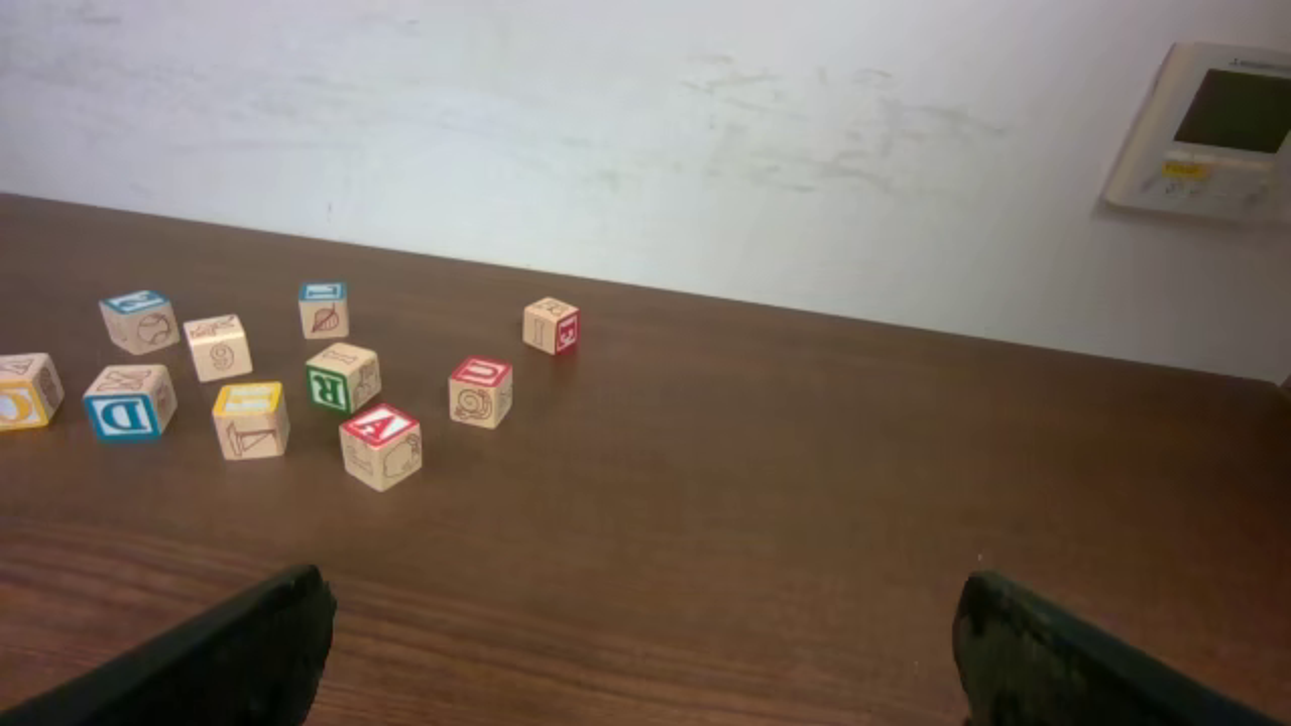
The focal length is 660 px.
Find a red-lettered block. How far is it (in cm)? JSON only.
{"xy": [481, 392], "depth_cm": 39.5}
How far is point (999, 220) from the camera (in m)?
0.57
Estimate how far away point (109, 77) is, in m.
0.59
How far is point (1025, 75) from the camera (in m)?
0.52
